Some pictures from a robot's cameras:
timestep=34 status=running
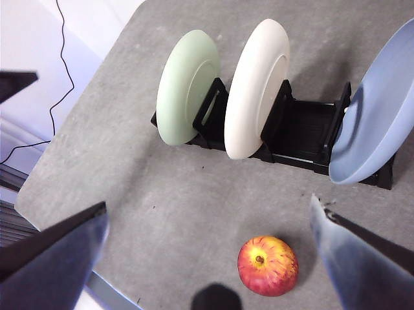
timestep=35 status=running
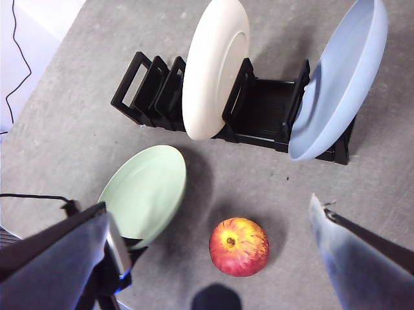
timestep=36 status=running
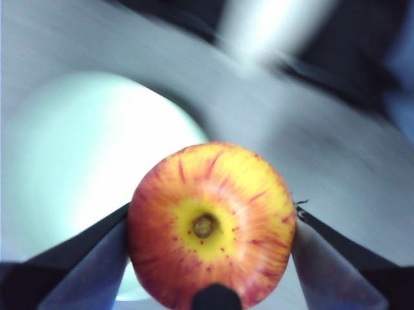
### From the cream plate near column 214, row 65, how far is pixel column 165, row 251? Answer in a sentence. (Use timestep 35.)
The distance from the cream plate near column 214, row 65 to pixel column 165, row 251 is 28.2 centimetres.

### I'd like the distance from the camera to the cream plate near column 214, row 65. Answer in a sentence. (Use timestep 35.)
The image puts the cream plate near column 214, row 65 at a depth of 33.5 centimetres.

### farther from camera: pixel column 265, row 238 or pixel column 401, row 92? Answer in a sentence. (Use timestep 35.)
Comparing how far pixel column 265, row 238 and pixel column 401, row 92 are from the camera, the farther is pixel column 401, row 92.

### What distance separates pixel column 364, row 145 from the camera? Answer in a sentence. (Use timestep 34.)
The image puts pixel column 364, row 145 at a depth of 32.0 centimetres.

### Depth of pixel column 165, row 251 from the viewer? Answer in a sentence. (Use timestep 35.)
Looking through the camera, pixel column 165, row 251 is about 8.6 centimetres away.

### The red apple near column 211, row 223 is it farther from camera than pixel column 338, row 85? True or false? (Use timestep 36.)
false

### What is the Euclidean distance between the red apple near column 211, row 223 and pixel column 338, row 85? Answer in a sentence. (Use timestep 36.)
The distance from the red apple near column 211, row 223 to pixel column 338, row 85 is 19.1 centimetres.

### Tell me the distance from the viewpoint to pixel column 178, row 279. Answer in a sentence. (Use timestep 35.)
The camera sees pixel column 178, row 279 at a depth of 8.2 centimetres.

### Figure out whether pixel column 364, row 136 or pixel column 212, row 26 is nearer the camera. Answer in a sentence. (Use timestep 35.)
Of pixel column 212, row 26 and pixel column 364, row 136, the camera is closer to pixel column 212, row 26.

